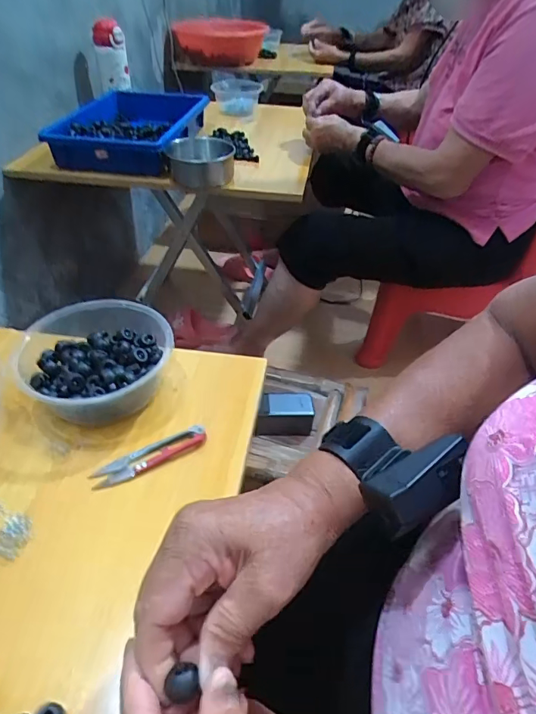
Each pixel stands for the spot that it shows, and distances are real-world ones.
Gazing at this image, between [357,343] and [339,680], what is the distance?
1.039 meters

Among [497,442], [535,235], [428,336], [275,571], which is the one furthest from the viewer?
[428,336]

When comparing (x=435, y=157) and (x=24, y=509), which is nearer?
(x=24, y=509)

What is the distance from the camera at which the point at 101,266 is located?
146.4cm

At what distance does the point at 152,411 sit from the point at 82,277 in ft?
3.602

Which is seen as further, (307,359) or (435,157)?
(307,359)

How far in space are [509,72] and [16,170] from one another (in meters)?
0.870

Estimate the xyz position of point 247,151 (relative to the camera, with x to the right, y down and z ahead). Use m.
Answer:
(-0.042, -0.430, 0.969)

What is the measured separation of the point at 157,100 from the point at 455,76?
2.062 feet

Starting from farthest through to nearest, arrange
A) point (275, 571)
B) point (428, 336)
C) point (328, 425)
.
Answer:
point (428, 336) > point (328, 425) > point (275, 571)

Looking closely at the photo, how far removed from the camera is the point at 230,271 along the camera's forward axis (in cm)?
148.4

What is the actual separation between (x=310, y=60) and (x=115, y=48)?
879mm

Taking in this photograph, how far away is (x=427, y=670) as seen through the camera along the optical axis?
9.10 inches

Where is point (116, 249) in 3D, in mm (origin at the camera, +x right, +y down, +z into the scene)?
(-481, -341, 1474)

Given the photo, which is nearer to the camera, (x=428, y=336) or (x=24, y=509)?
(x=24, y=509)

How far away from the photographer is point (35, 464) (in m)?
0.403

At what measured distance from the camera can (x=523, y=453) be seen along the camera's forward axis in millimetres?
195

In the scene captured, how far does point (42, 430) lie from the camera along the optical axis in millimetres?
428

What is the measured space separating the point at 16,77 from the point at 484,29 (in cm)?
86.4

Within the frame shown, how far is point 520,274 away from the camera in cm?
103.0

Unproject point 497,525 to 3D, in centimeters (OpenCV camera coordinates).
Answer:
(9.6, 7.0, 19.4)

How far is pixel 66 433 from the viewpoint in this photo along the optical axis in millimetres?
429

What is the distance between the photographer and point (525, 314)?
31.1cm
